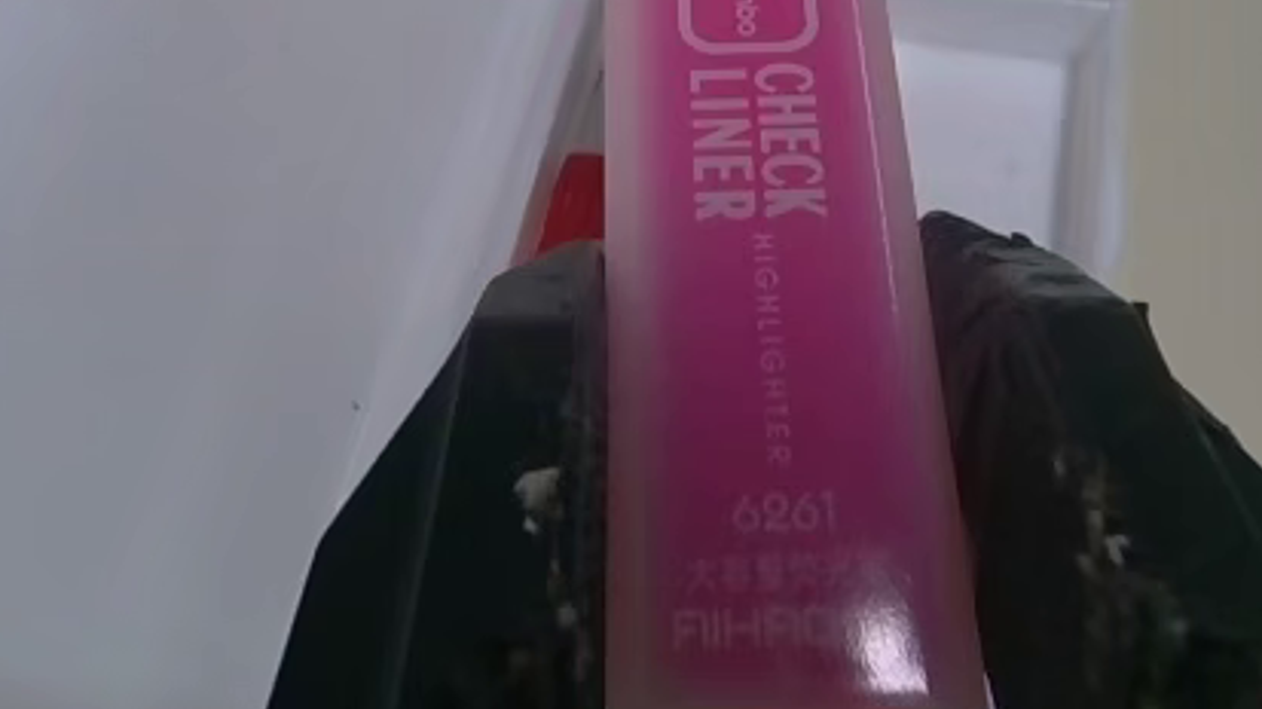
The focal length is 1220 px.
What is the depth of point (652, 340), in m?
0.09
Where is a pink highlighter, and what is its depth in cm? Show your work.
Position in the image: (774, 264)
Edges: (606, 231), (917, 229)
Span in the image = sqrt((917 - 606)^2 + (231 - 229)^2) = 311 px
Physical span: about 2.4 cm
Depth = focal length * physical span / span in the image = 1220 * 2.4 / 311 = 9.4 cm
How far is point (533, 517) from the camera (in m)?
0.07
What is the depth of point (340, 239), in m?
0.16
